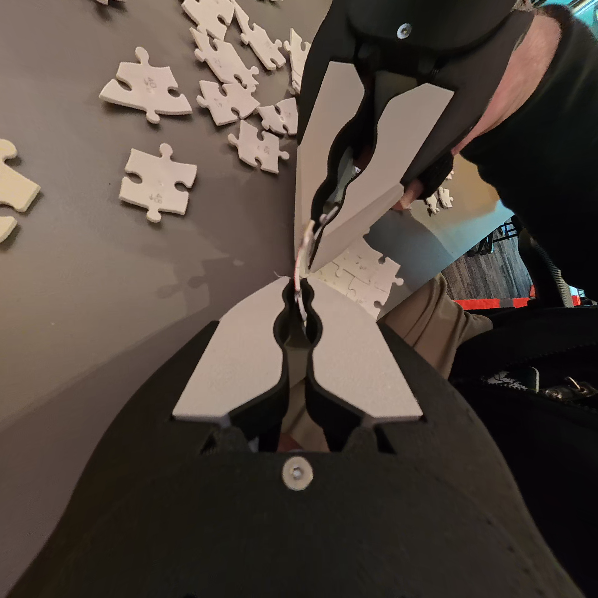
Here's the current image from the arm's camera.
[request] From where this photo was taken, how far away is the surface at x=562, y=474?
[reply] about 162 mm
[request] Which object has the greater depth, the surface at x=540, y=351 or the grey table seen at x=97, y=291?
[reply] the surface at x=540, y=351
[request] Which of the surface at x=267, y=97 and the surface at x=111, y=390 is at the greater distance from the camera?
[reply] the surface at x=267, y=97
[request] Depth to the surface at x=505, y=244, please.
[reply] about 3213 mm
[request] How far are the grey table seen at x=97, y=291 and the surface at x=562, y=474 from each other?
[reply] about 283 mm
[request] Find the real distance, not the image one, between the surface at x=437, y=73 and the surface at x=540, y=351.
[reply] about 244 mm
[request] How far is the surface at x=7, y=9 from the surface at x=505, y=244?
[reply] about 4201 mm
